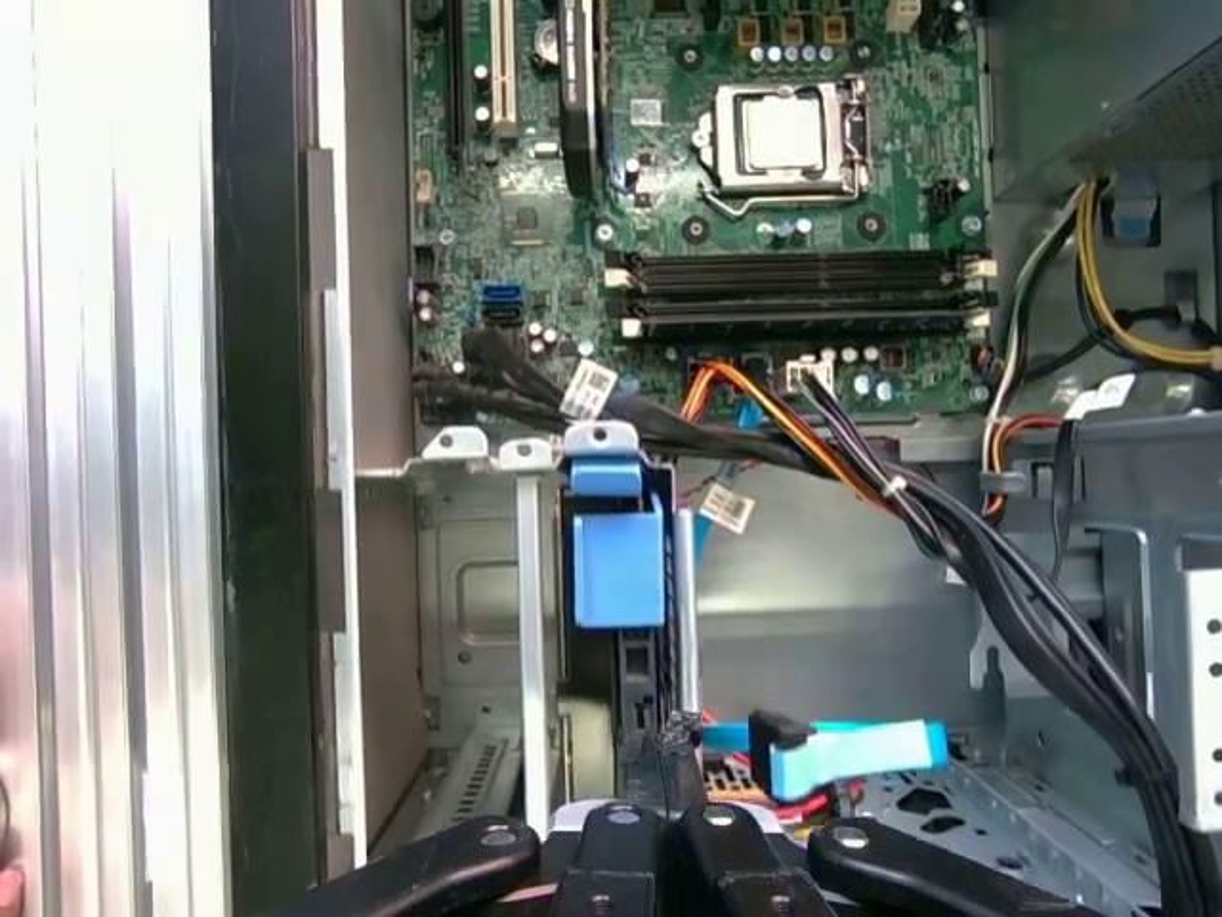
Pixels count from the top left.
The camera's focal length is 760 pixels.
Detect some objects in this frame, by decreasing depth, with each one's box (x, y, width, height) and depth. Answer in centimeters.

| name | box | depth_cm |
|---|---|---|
| green motherboard | [407, 0, 580, 416] | 32.0 |
| yellow cable | [1077, 181, 137, 186] | 29.4 |
| yellow cable | [693, 361, 197, 151] | 28.3 |
| light blue ribbon cable | [693, 397, 71, 168] | 28.2 |
| black cable bundle | [416, 331, 806, 586] | 22.1 |
| blue plastic latch | [573, 499, 93, 130] | 17.8 |
| blue plastic latch | [569, 457, 74, 42] | 17.5 |
| blue plastic latch | [769, 720, 180, 80] | 13.6 |

